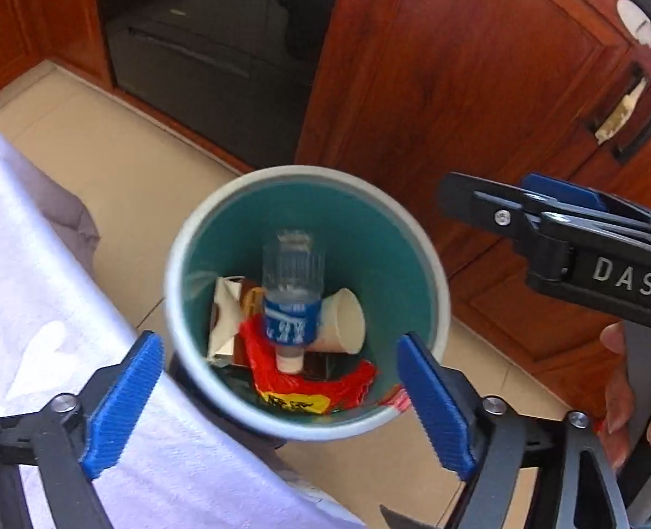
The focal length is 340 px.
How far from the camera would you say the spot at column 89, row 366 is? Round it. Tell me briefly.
Looks like 14 centimeters.

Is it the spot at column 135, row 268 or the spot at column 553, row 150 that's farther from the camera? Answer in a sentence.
That's the spot at column 135, row 268.

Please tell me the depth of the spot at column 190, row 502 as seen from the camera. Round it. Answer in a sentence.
It's roughly 13 centimeters from the lens.

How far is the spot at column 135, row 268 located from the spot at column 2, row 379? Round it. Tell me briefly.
Approximately 57 centimeters.

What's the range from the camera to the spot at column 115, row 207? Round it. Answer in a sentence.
I'd say 67 centimeters.

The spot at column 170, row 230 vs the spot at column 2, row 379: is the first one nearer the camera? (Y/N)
N

